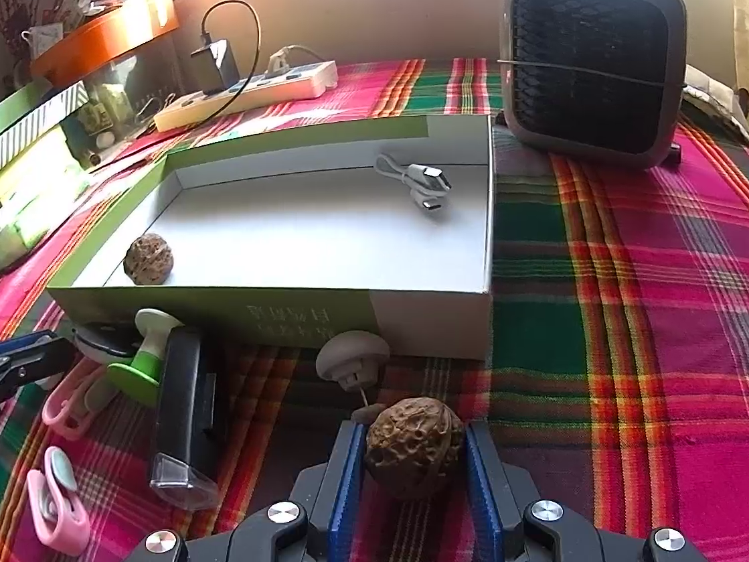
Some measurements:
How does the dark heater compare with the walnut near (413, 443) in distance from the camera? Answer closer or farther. farther
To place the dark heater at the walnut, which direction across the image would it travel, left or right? left
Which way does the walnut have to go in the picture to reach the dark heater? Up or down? up
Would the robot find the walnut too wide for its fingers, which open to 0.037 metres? No
